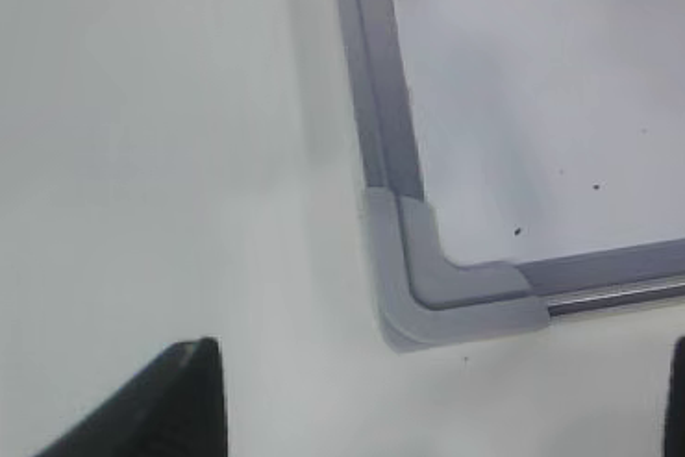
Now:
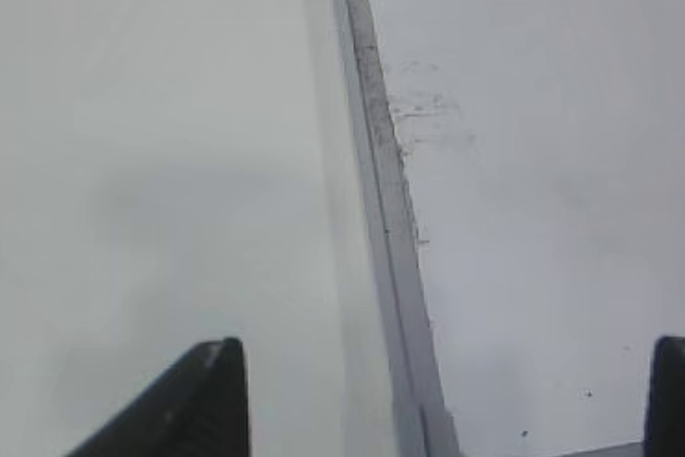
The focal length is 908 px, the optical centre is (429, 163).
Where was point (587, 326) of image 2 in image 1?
[599, 100]
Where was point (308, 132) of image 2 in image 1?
out of view
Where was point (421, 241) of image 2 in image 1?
out of view
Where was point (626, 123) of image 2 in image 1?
out of view
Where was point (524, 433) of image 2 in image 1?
[518, 231]
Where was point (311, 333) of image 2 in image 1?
[262, 97]
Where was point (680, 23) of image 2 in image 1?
out of view
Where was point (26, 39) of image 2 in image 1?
out of view
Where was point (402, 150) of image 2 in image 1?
out of view
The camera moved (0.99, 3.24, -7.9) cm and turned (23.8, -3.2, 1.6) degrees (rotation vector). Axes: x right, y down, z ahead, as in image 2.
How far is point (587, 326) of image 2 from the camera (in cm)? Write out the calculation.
Match in image 1: (599, 100)
Lens distortion: small
With the camera's turn undone = (599, 100) rotated by (-23.8, 3.2, -1.6) degrees = (668, 486)
Shift in y = 486 - 326 = 160 px
Pixels from centre = 486 - 163 = 323 px
Depth = (focal length · move down - pixels from centre · move ahead) / shift = (908 · 3.24 - 323 · (-7.9)) / 160 = (2941.92 - (-2551.7)) / 160 = 5493.62 / 160 = 34.3 cm
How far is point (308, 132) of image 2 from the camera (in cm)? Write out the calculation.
Match in image 1: out of view, so can't triangulate
Estimated depth ≈ 41.7 cm
